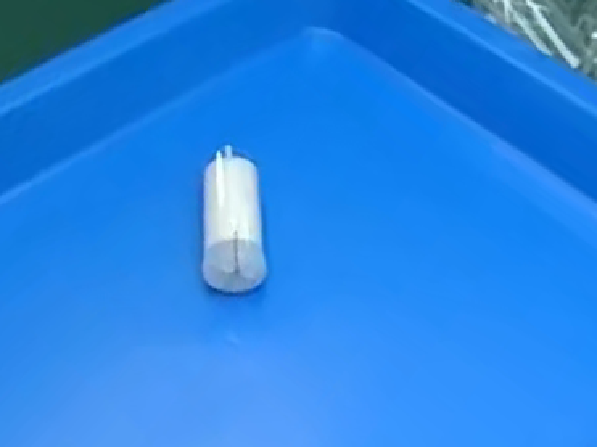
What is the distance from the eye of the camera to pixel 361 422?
46.6 centimetres

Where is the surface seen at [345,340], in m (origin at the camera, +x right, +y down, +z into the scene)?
(0.020, 0.050, 0.465)

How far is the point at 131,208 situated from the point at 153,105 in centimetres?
4.2

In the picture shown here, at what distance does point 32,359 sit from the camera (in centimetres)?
42.5

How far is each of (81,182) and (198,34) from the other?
0.254ft

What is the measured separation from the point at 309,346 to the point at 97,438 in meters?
0.098

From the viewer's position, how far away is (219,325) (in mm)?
459

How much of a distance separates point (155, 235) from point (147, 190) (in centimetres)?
2.1

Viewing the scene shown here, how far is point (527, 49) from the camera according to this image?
436 mm

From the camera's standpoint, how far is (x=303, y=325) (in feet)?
1.511

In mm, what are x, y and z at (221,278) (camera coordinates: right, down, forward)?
(-26, 19, 365)

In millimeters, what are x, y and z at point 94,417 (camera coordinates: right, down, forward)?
(-86, 81, 445)

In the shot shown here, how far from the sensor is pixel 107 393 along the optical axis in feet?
1.466

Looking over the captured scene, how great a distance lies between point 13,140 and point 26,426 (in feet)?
0.389

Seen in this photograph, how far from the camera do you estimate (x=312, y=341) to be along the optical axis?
18.31 inches

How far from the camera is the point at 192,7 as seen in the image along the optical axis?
1.428 feet

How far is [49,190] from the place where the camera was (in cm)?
40.7
